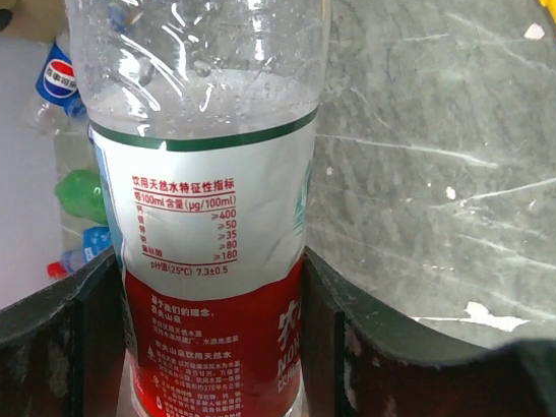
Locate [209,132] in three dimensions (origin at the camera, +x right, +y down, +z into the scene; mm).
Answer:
(-13, -14, 82)

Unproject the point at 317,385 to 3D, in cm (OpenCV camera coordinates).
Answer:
(0.9, 4.3, 10.9)

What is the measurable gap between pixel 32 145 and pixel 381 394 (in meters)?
0.70

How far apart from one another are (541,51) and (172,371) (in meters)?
0.28

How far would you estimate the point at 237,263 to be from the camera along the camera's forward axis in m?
0.10

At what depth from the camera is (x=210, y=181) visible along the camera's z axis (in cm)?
8.6

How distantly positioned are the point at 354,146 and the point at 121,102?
0.28 meters

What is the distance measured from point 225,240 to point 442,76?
0.26 metres

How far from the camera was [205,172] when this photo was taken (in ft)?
0.28

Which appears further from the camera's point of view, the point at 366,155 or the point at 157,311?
the point at 366,155

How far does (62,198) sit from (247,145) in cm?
51.9

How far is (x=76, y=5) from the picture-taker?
0.08 meters

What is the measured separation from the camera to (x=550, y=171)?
272 millimetres

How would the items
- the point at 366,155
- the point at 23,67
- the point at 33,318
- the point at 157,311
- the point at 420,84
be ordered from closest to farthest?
the point at 33,318, the point at 157,311, the point at 420,84, the point at 366,155, the point at 23,67

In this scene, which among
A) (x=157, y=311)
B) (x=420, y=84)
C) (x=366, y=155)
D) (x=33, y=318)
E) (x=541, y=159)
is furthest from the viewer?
(x=366, y=155)

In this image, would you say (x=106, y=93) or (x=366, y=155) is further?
(x=366, y=155)

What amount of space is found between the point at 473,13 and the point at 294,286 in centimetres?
26.0

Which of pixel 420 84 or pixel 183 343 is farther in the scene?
pixel 420 84

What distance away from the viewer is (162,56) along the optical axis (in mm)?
80

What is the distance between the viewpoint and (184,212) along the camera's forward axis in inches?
3.47

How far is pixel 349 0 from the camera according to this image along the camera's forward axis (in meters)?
0.34

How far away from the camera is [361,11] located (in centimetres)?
33.9

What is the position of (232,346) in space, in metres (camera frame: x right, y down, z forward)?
(-0.011, 0.033, 0.106)
